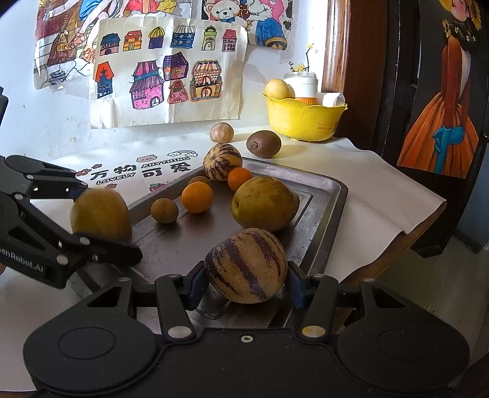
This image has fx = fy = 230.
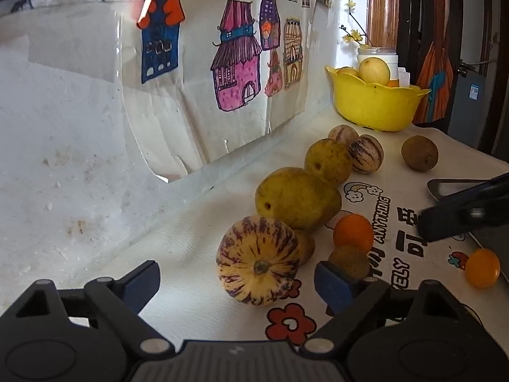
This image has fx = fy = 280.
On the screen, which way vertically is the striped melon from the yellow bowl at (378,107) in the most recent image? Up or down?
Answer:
down
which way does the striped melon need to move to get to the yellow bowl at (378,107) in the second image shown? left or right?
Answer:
right
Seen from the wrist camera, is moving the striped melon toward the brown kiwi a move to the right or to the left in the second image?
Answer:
right
